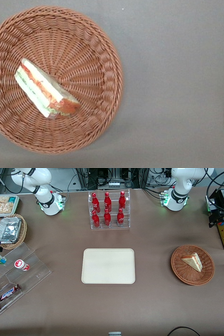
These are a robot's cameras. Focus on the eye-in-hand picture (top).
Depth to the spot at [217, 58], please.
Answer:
Roughly 626mm.
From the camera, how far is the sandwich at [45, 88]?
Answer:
Roughly 502mm.
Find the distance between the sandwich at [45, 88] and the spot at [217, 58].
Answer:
Roughly 373mm.
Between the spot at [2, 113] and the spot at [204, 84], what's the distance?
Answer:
Roughly 444mm.
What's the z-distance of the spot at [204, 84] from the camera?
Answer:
Roughly 629mm.
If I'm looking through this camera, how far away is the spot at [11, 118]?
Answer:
Roughly 580mm.
